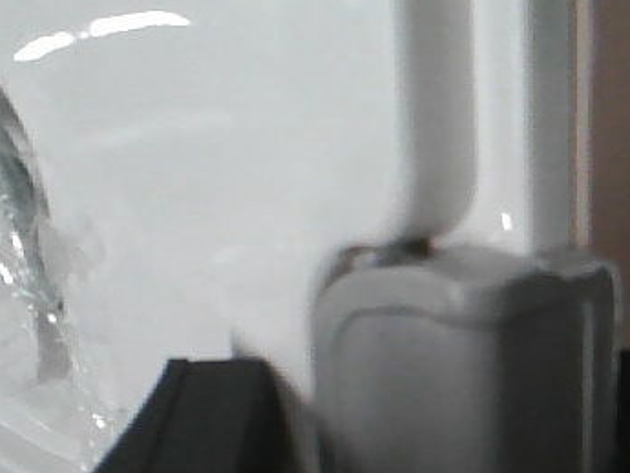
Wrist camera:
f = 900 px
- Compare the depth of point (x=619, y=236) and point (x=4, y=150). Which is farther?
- Point (x=4, y=150) sits farther back.
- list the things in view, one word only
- Blocks
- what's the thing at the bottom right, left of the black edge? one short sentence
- It's a grey, block-like part with rounded corners.
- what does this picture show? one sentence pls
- A blurry close-up of a glossy white surface with a raised rim, with dark and grey parts along the bottom.
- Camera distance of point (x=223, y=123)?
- 10.4 centimeters.
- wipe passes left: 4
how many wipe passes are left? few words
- 4 wipe passes
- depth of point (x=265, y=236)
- It's about 10.5 centimeters away.
